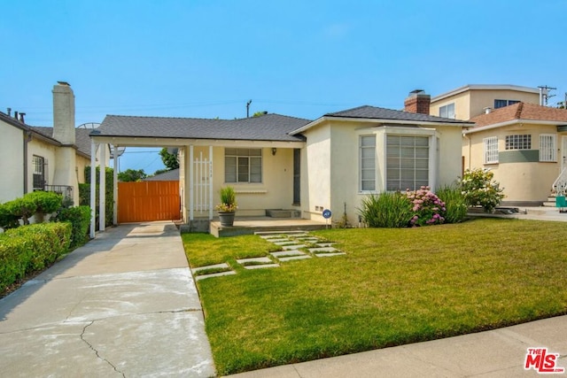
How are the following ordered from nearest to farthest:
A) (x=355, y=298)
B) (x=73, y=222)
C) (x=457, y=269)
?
1. (x=355, y=298)
2. (x=457, y=269)
3. (x=73, y=222)

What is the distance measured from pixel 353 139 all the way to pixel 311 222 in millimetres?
3183

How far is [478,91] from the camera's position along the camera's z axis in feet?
70.7

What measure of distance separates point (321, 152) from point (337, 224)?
2.57 m

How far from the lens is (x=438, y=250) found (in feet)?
25.0

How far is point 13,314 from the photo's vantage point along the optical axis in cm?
500

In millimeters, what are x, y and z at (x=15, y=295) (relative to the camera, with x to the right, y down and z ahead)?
(-4283, 1699, 5914)

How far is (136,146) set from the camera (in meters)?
13.9

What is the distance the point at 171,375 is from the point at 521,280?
4.98 meters

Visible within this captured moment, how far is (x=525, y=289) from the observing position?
198 inches

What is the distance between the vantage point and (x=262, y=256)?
805 cm

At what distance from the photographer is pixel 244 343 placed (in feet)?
12.4

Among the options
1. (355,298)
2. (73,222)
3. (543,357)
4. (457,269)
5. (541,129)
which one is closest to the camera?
(543,357)

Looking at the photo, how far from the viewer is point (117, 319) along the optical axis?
188 inches

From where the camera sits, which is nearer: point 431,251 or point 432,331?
point 432,331

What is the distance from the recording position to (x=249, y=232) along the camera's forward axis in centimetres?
1151

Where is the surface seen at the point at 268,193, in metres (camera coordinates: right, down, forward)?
(-0.60, 0.18, 15.30)

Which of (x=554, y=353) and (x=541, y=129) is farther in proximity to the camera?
(x=541, y=129)

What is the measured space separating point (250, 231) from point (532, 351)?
342 inches

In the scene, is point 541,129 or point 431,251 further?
point 541,129

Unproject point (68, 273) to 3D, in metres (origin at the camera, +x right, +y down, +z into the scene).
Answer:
(-4.25, 1.68, 7.32)

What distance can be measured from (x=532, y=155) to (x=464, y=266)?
12.4 meters

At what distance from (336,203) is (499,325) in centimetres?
840
